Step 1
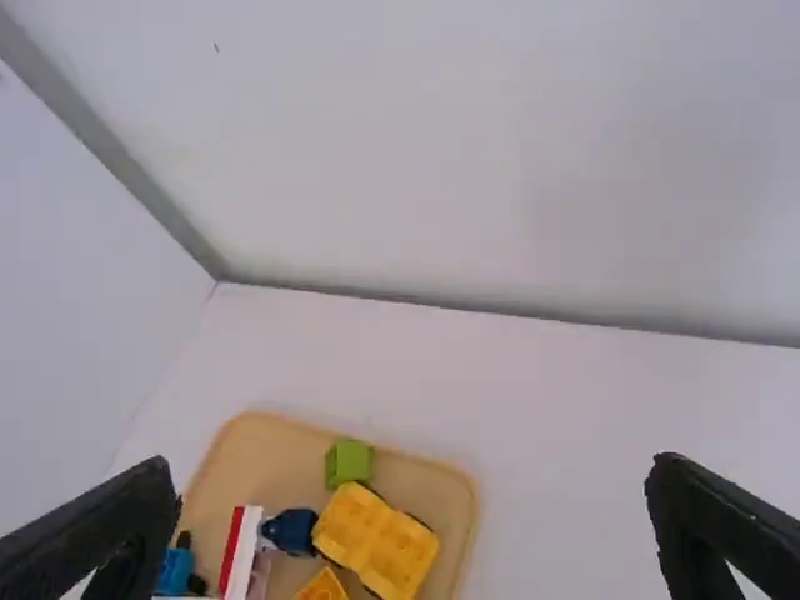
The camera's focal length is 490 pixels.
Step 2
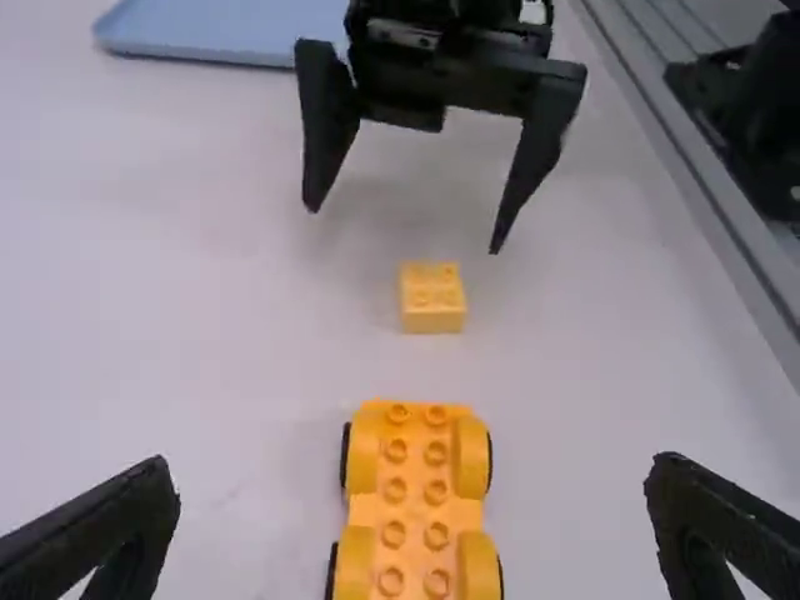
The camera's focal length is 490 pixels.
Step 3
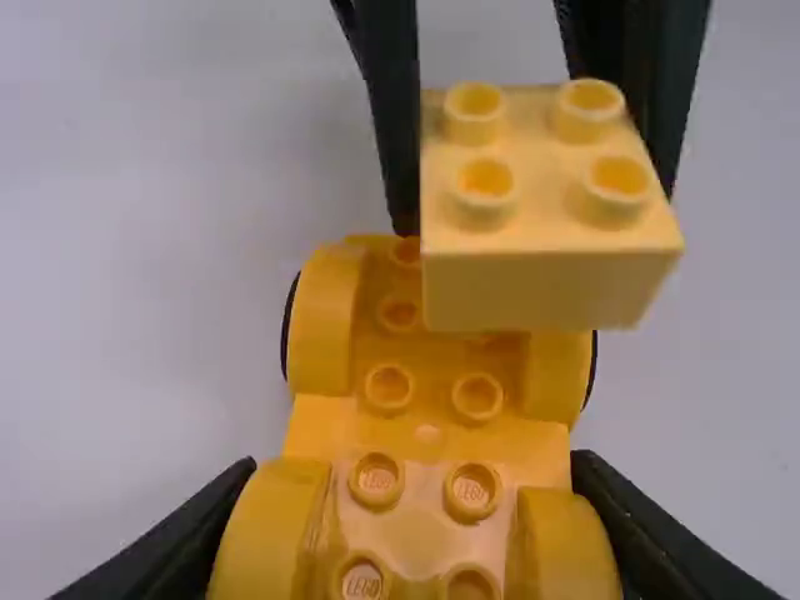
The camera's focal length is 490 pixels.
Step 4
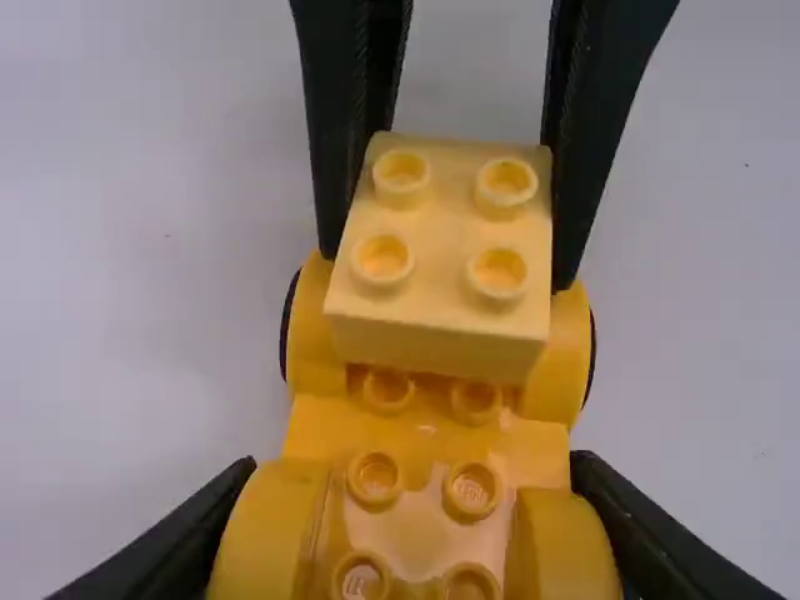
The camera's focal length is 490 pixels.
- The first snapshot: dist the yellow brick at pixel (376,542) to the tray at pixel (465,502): 0.08 m
